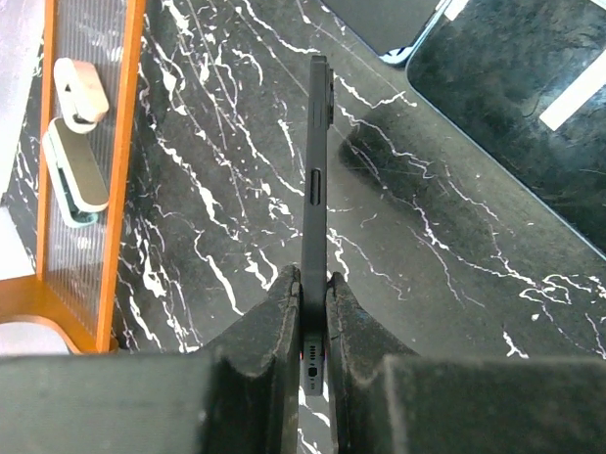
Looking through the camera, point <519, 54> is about 0.18 m away.
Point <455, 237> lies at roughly 0.22 m from the camera.
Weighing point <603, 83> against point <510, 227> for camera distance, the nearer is point <603, 83>.
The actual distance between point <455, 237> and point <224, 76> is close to 0.21 m.
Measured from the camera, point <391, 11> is 0.22 m away.
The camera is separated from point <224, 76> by 0.32 m.
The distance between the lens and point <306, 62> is 0.26 m.
